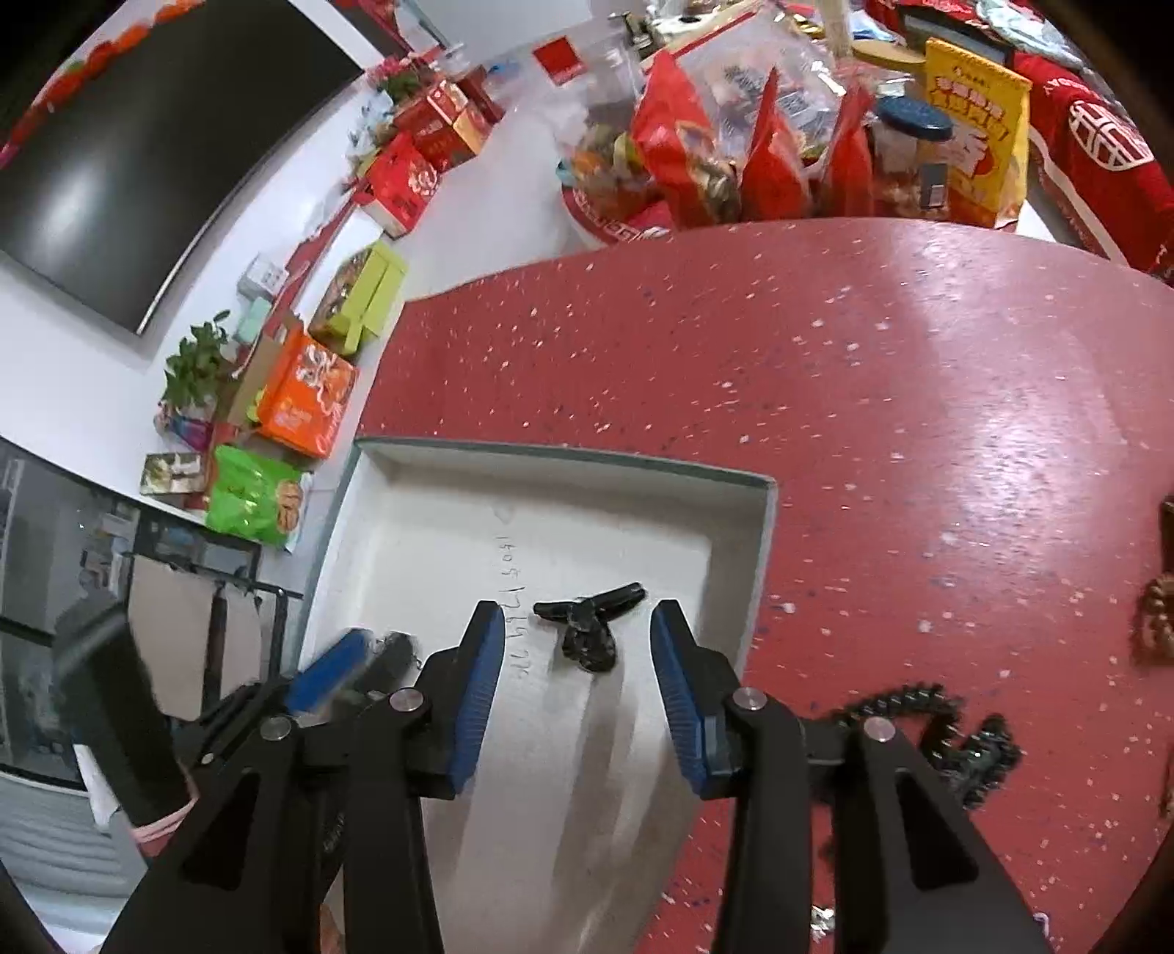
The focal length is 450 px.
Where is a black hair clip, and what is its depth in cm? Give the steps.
Location: (588, 643)
Endpoints: (588, 597), (604, 672)
Span in pixels = sqrt((604 - 588)**2 + (672 - 597)**2) = 77 px
Physical span ~ 3.0 cm
Depth = focal length * physical span / span in pixels = 450 * 3.0 / 77 = 17.5 cm
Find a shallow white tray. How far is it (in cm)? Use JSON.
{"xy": [564, 839], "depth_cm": 14.6}
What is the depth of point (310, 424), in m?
1.205
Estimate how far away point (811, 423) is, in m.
0.162
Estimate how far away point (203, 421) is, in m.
1.177
